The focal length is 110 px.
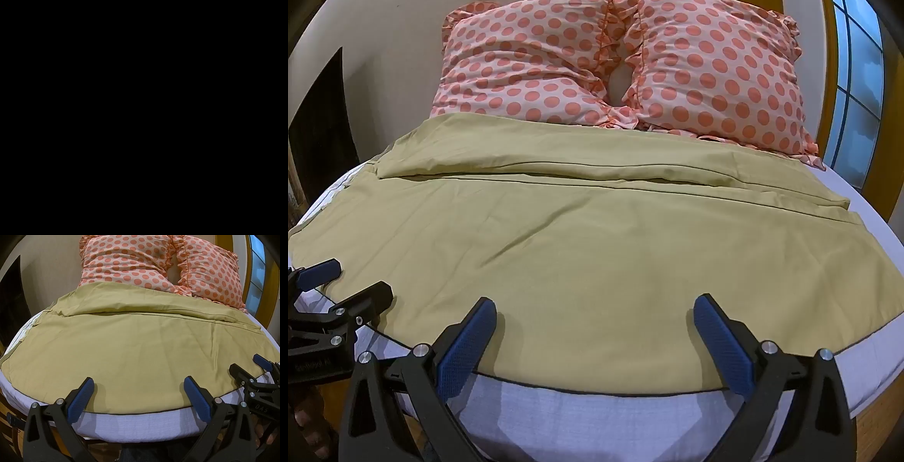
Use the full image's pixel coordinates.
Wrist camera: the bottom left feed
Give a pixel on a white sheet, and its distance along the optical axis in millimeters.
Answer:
(133,423), 86 millimeters

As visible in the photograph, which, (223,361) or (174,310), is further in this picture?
(174,310)

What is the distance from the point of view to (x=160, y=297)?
334 millimetres

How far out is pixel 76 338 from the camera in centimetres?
18.2

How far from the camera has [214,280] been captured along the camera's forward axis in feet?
1.030

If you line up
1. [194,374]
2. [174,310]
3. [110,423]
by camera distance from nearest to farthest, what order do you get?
[110,423] < [194,374] < [174,310]

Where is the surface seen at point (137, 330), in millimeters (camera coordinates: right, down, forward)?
(-3, -36, 194)

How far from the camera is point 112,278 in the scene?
1.126 ft

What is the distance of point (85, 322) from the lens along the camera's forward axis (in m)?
0.213

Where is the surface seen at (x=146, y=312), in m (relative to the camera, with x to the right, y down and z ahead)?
(0.018, -0.087, 0.242)

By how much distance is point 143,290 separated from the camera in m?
0.352

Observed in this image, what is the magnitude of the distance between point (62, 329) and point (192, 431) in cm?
29.1

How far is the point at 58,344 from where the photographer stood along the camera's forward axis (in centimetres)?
16.6

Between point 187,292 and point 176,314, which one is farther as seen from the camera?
point 187,292

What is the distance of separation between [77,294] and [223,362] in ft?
1.635

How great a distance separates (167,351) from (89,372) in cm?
11.3

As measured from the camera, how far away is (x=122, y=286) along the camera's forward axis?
0.350m

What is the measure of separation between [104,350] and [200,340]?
166 mm
